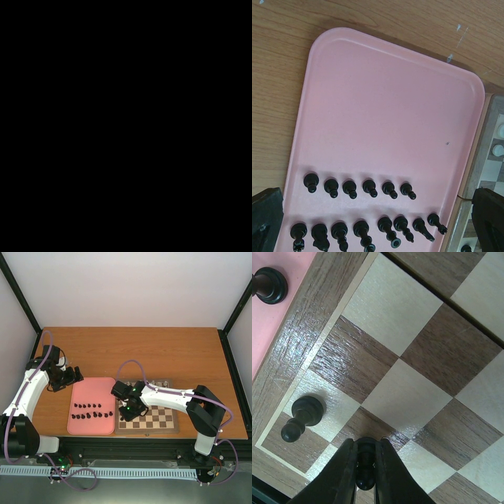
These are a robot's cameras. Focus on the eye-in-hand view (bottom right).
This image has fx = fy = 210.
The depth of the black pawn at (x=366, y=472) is 8 centimeters.
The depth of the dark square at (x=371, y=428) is 10 centimeters.
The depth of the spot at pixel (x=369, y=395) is 10 centimeters.
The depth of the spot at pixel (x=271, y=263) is 10 centimeters.
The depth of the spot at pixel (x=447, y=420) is 10 centimeters.
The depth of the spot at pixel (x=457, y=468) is 11 centimeters.
